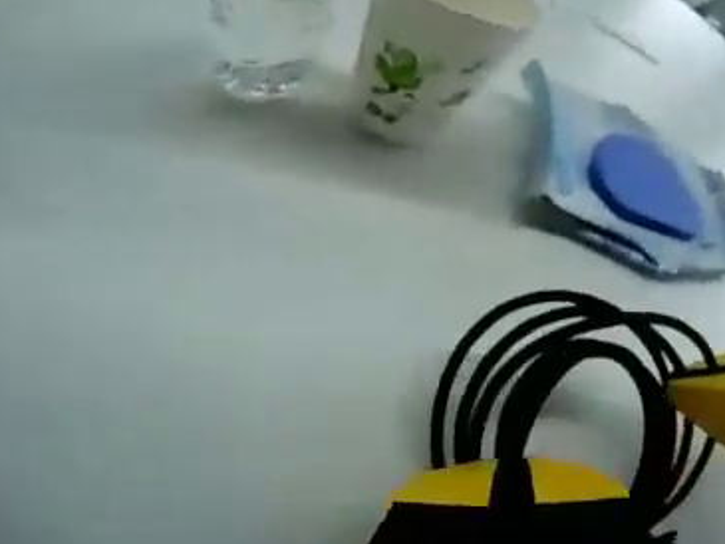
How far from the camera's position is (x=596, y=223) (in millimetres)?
193

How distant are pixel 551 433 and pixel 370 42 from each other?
17.9cm

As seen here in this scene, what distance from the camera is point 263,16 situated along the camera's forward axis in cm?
14.7

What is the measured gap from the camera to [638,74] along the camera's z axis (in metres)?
0.327

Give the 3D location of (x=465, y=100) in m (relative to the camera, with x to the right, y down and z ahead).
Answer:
(0.043, -0.079, 0.177)

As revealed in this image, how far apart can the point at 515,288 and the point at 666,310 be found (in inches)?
4.17

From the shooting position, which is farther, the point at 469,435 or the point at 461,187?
the point at 461,187

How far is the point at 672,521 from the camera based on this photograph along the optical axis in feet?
0.451

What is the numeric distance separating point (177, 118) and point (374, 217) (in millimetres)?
109

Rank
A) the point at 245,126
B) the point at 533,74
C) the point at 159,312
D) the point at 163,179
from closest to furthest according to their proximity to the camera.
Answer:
the point at 159,312 → the point at 163,179 → the point at 245,126 → the point at 533,74

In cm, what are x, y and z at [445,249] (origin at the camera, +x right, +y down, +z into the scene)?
(3.6, -1.0, 18.0)

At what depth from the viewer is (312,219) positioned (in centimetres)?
17.2

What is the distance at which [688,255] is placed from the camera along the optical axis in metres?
0.210

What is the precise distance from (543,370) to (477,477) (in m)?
0.047

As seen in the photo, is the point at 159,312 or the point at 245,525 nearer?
the point at 245,525

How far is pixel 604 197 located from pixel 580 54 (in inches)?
7.31

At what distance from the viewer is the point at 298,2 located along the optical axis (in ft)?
0.470

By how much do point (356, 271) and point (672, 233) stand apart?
8.01 inches

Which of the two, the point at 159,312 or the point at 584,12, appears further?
the point at 584,12

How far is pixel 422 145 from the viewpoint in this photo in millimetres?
202

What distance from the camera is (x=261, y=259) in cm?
16.0

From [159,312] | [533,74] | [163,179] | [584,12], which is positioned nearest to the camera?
[159,312]

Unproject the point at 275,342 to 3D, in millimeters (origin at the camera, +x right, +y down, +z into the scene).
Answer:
(-32, 24, 148)
